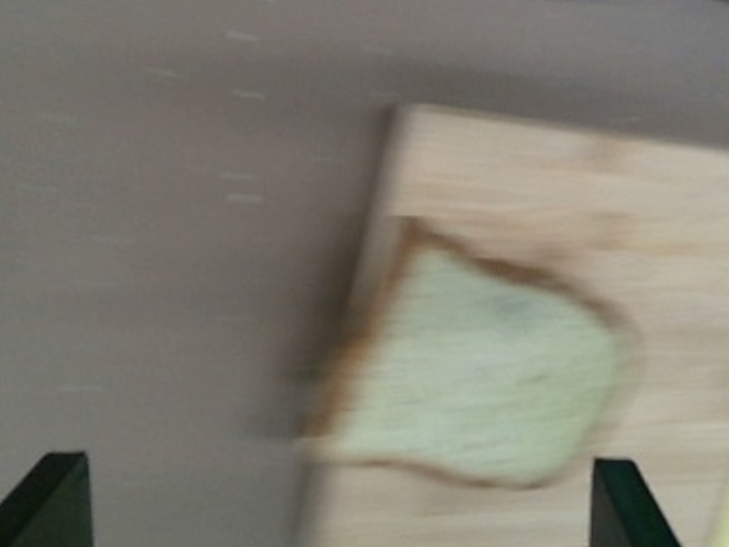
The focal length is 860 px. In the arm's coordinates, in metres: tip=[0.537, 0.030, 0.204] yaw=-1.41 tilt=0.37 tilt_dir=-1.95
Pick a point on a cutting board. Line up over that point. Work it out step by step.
Cutting board: pixel (667, 230)
Where the gripper would land: (210, 165)
Gap right in the picture ≈ 0.214 m
Gap up in the picture ≈ -0.052 m
Picture right, in the arm's axes = (cos(yaw), sin(yaw)) = (cos(-1.41), sin(-1.41)) = (0.160, -0.987)
Picture up, in the arm's axes = (-sin(yaw), cos(yaw)) = (0.987, 0.160)
Move = gap right · picture right + gap up · picture up = 0.214 · (0.160, -0.987) + (-0.052) · (0.987, 0.160) = (-0.017, -0.220) m
Target = tip + move = (0.537, 0.030) + (-0.017, -0.220) = (0.520, -0.190) m
Length of the move = √((-0.017)² + (-0.220)²) = 0.221 m
Lined up already (within 0.02 m)? 0.221 ≥ 0.02, so no
